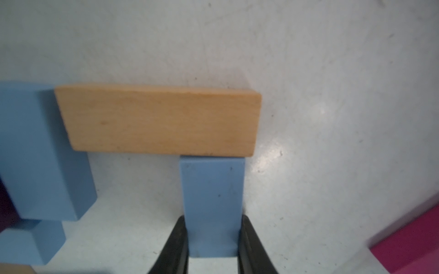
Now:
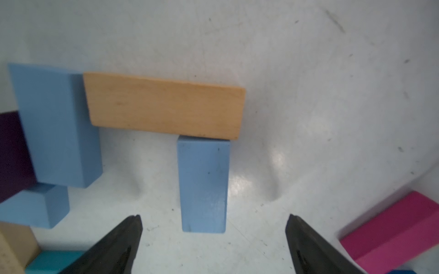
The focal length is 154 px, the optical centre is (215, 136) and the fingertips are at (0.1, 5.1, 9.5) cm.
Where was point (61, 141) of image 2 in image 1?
[39, 174]
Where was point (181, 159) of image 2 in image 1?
[186, 182]
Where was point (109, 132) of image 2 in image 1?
[99, 153]
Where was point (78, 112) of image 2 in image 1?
[54, 136]
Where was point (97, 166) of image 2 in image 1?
[89, 192]
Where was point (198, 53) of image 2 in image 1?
[197, 49]
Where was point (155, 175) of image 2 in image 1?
[158, 196]
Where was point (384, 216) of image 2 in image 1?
[423, 221]
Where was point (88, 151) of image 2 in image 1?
[75, 179]
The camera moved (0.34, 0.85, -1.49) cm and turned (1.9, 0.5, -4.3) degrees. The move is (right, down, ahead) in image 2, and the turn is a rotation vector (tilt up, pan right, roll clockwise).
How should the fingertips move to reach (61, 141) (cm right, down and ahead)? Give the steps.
In image 1: (39, 174)
Lens distortion: small
With the camera's turn undone = (39, 174) rotated by (-1.9, -0.5, 4.3) degrees = (32, 166)
Disparity in x = 32 − 61 = -29 px
Pixels from centre = 32 − 215 = -183 px
Depth = (focal length × move right − pixels from centre × move ahead) ÷ disparity = (154 × 0.34 − (-183) × (-1.49)) ÷ (-29) = (52.36 − 272.67) ÷ (-29) = -220.31 ÷ (-29) = 7.6 cm
Right of the camera = (x − centre x) × depth ÷ focal length = (61 − 215) × 7.6 ÷ 154 = -7.6 cm
Down from the camera = (y − centre y) × depth ÷ focal length = (141 − 136) × 7.6 ÷ 154 = 0.2 cm
From the fingertips = (right, down, depth) − fingertips = (-7.6, 0.2, 7.6) − (0.1, 5.1, 9.5) = (-7.7, -4.9, -1.9) cm
Is that point where the fingertips would close? no
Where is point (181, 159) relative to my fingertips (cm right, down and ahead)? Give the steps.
In image 1: (186, 182)
Lens distortion: small
With the camera's turn undone = (186, 182) rotated by (-1.9, -0.5, 4.3) degrees = (181, 185)
Disparity in y = 185 − 159 = 26 px
Pixels from centre = 185 − 136 = 49 px
Depth = (focal length × move down − pixels from centre × move ahead) ÷ disparity = (154 × 0.85 − 49 × (-1.49)) ÷ 26 = (130.9 − (-73.01)) ÷ 26 = 203.91 ÷ 26 = 7.8 cm
Right of the camera = (x − centre x) × depth ÷ focal length = (181 − 215) × 7.8 ÷ 154 = -1.7 cm
Down from the camera = (y − centre y) × depth ÷ focal length = (159 − 136) × 7.8 ÷ 154 = 1.2 cm
From the fingertips = (right, down, depth) − fingertips = (-1.7, 1.2, 7.8) − (0.1, 5.1, 9.5) = (-1.8, -3.9, -1.7) cm
Is that point where the fingertips would close? no
